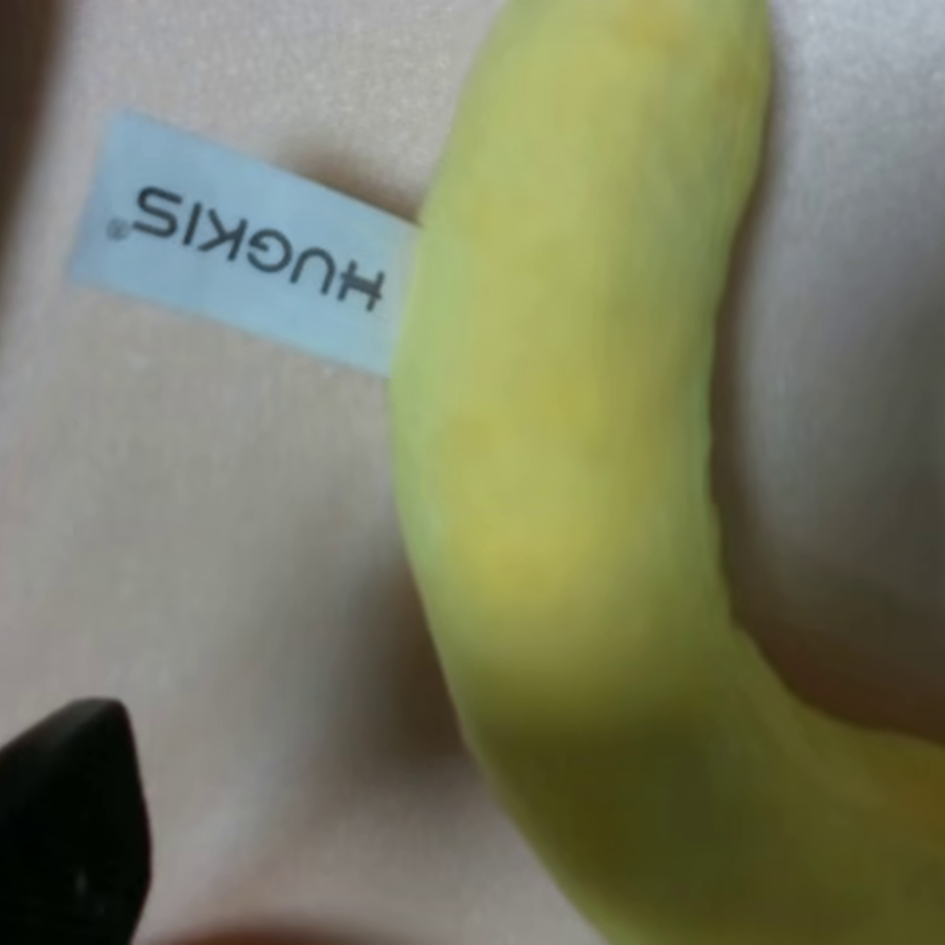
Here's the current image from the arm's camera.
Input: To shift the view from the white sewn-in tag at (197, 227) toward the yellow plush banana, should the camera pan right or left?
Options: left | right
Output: right
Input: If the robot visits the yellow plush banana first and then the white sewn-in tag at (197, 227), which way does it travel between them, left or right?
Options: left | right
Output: left
